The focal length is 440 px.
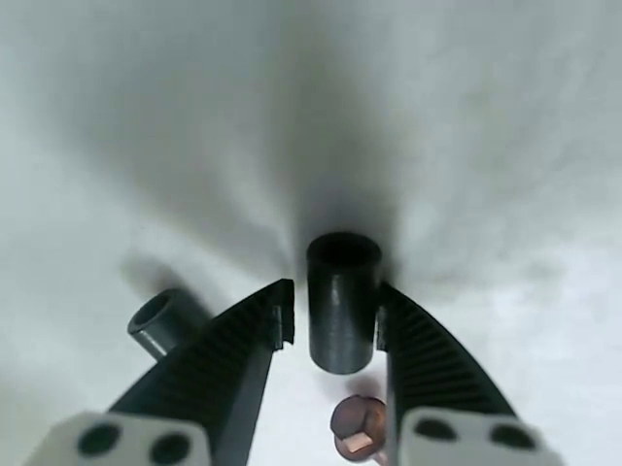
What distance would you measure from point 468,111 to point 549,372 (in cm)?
8.4

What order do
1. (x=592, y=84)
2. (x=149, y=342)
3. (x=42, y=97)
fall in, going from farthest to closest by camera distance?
(x=149, y=342)
(x=42, y=97)
(x=592, y=84)

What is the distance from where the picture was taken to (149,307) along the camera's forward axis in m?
0.134

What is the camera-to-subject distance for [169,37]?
0.304ft

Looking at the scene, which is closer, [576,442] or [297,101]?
[297,101]

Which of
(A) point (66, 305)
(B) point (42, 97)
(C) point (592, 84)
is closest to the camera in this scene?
(C) point (592, 84)

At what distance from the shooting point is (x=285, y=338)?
12.1 cm

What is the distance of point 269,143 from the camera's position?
10.3 cm

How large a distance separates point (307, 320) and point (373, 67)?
0.077 m

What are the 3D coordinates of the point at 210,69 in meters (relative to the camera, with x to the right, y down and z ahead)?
(-0.024, -0.036, 0.095)

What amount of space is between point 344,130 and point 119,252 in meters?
0.079

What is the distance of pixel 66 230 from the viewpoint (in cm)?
12.9

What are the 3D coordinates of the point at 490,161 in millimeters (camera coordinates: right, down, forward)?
(37, -16, 97)

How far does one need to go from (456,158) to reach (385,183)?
17mm

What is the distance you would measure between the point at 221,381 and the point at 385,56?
0.074 m

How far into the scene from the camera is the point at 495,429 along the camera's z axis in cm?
7.5

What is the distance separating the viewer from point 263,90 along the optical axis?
9.6 cm

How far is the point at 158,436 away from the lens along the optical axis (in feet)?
0.239

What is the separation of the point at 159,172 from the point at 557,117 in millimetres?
93

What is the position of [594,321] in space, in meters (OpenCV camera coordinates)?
(0.072, 0.023, 0.116)

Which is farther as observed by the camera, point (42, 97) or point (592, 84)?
point (42, 97)

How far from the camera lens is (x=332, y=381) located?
0.475 feet
